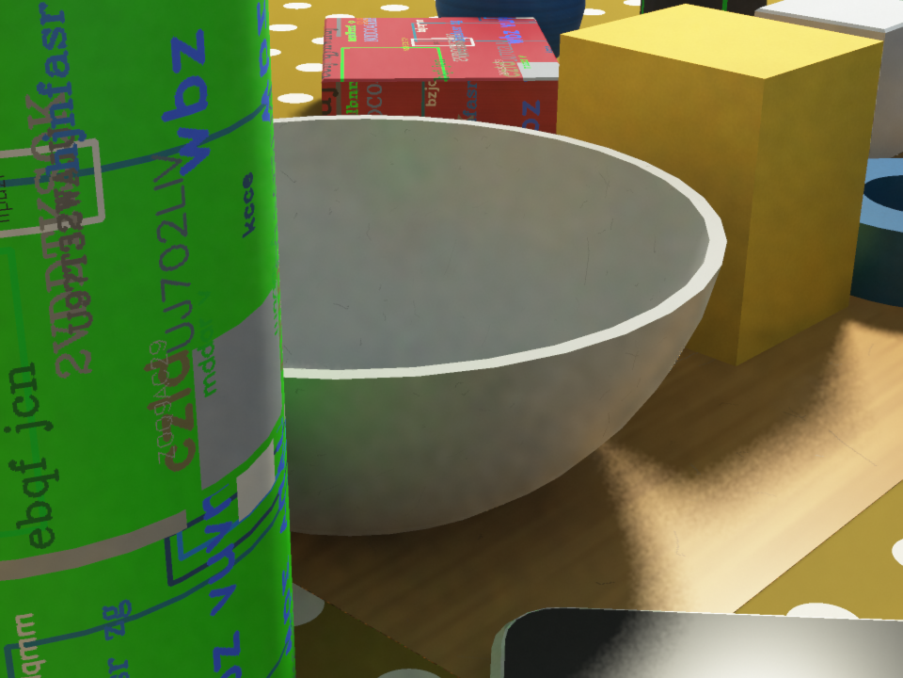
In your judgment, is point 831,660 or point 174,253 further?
point 831,660

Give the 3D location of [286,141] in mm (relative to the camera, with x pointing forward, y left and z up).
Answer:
(325, 36, 43)

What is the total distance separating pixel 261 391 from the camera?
168mm

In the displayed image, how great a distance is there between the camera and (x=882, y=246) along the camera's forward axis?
1.164 feet

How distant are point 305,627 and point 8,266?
114mm

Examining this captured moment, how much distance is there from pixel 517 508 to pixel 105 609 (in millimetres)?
124

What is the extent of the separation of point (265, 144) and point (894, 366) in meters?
0.206

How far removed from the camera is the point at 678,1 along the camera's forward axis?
0.555 metres

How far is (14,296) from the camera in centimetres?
13.9

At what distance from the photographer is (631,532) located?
264 millimetres

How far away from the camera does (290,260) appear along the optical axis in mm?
325

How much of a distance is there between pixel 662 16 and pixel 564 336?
3.72 inches

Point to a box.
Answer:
(441, 70)

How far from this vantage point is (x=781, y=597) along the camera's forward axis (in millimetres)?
246

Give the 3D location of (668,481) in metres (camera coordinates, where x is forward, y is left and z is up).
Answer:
(0.281, -0.041, -0.027)

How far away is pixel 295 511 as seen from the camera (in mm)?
234

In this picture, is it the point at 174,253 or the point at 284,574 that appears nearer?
the point at 174,253
